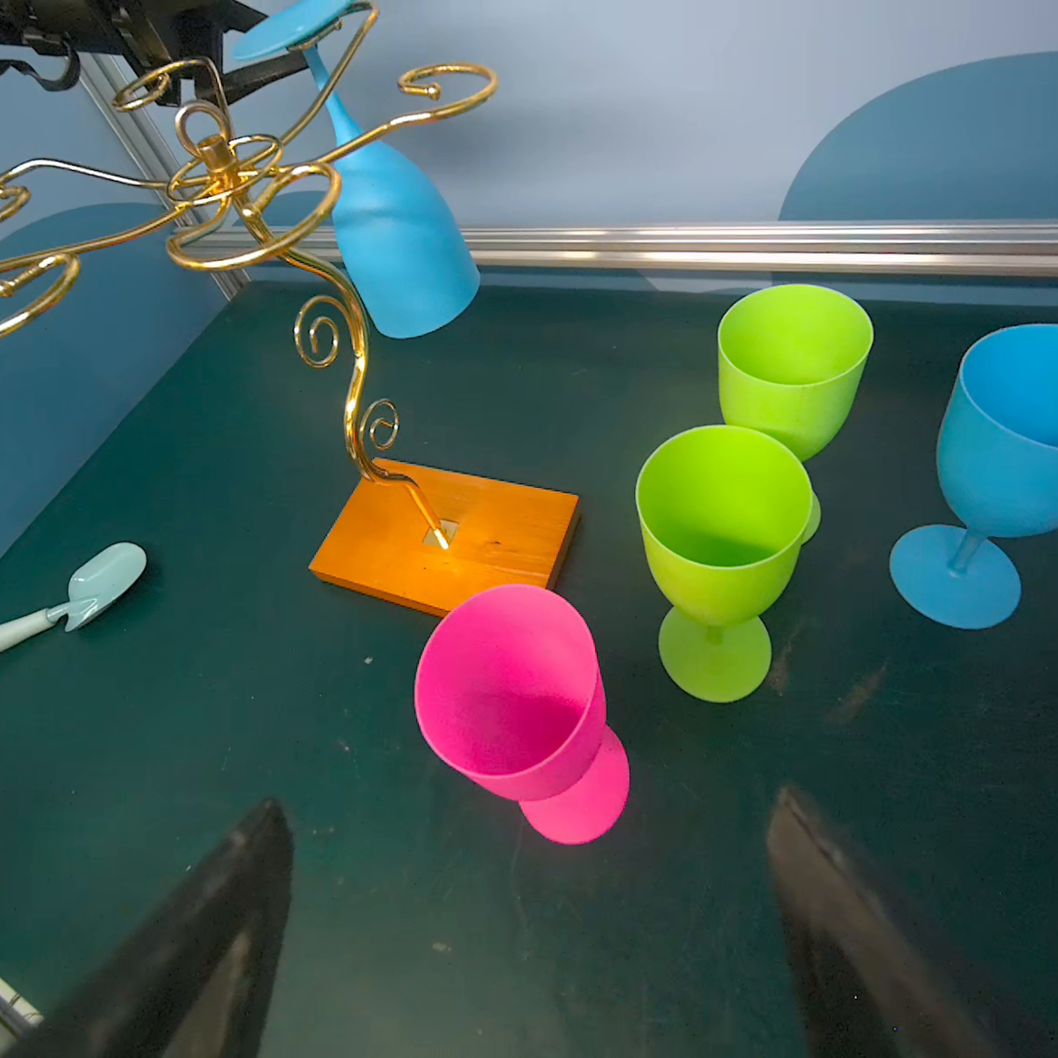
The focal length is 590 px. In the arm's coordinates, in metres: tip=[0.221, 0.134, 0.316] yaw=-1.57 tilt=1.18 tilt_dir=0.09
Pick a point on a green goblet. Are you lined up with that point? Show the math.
Green goblet: pixel (720, 482)
Spot straight below the gripper: (642, 960)
Offset right in the image ≈ 0.082 m
Offset up in the image ≈ 0.196 m
Image right, in the arm's axes = (cos(yaw), sin(yaw)) = (cos(-1.57), sin(-1.57)) = (0.001, -1.000)
Image up, in the arm's axes = (-sin(yaw), cos(yaw)) = (1.000, 0.001)
Move = offset right × image right + offset up × image up = 0.082 × (0.001, -1.000) + 0.196 × (1.000, 0.001) = (0.196, -0.082) m
Target = tip + move = (0.221, 0.134) + (0.196, -0.082) = (0.417, 0.052) m
Distance to move = √(0.196² + (-0.082)²) = 0.212 m
Lined up (within 0.02 m)? 0.212 ≥ 0.02, so no
